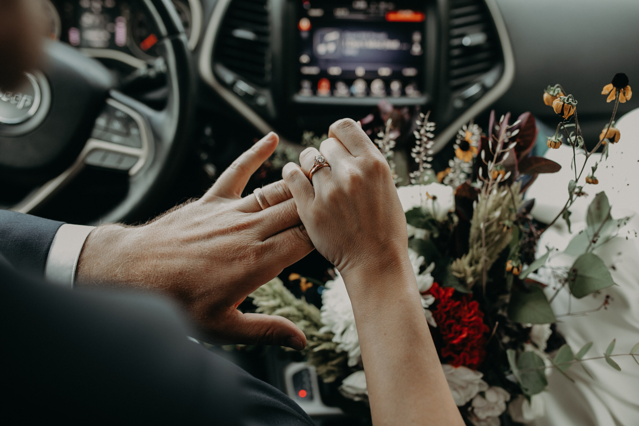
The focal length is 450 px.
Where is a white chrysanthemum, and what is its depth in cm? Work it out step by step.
Position in the image: (340, 319)
Opposite edges: (336, 270), (353, 366)
Apparent size = √((353 - 336)² + (366 - 270)²) = 97 px
Physical size ≈ 8.6 cm
Depth = focal length × physical size / apparent size = 450 × 8.6 / 97 = 39.9 cm
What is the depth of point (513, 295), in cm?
39.1
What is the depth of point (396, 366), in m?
0.283
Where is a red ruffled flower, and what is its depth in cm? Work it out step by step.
Position in the image: (459, 327)
Opposite edges: (436, 282), (475, 369)
Apparent size = √((475 - 436)² + (369 - 282)²) = 95 px
Physical size ≈ 8.1 cm
Depth = focal length × physical size / apparent size = 450 × 8.1 / 95 = 38.4 cm
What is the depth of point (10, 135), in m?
0.579
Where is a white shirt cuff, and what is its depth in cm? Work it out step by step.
Position in the image: (66, 254)
Opposite edges: (54, 283), (77, 225)
Apparent size = √((77 - 54)² + (283 - 225)²) = 62 px
Physical size ≈ 5.4 cm
Depth = focal length × physical size / apparent size = 450 × 5.4 / 62 = 39.2 cm
